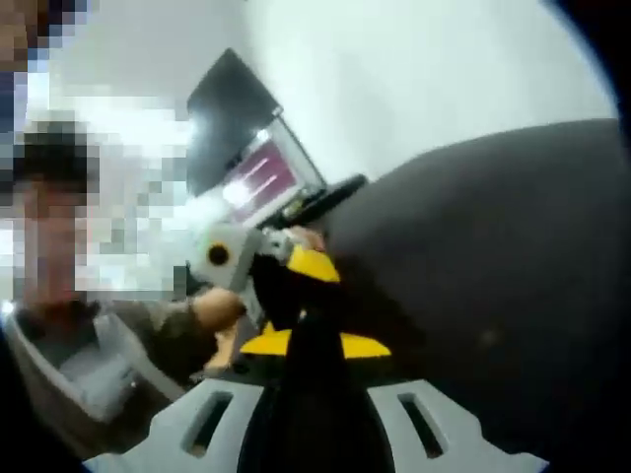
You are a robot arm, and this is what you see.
The distance from the camera to the point at <394, 351> is 10.4 centimetres.
By my estimate, the point at <389, 381> is 5.8 centimetres from the camera.
For the point at <421, 219> versus the point at <451, 116>, the deeper object is the point at <451, 116>.
The camera is separated from the point at <431, 230> by 20.0 centimetres.
The scene depth at the point at <438, 123> is 51.3 centimetres.
Going straight from the point at <421, 219> to the point at <389, 381> covers 22.3 centimetres.
The estimated depth of the point at <291, 133> from the camera is 222.3 centimetres.
